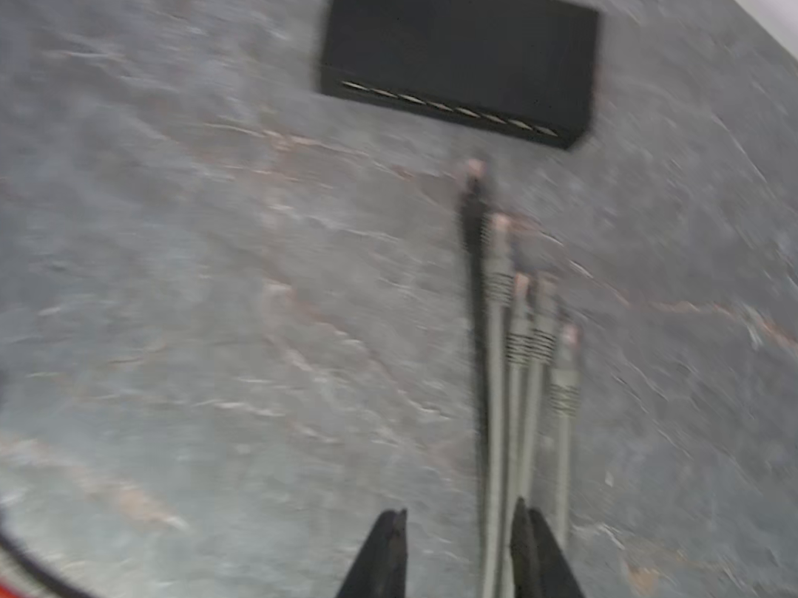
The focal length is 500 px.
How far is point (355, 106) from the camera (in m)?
0.257
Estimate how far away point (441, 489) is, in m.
0.239
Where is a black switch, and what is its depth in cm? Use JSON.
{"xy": [455, 43], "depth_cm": 24.4}
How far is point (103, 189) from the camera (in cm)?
22.7
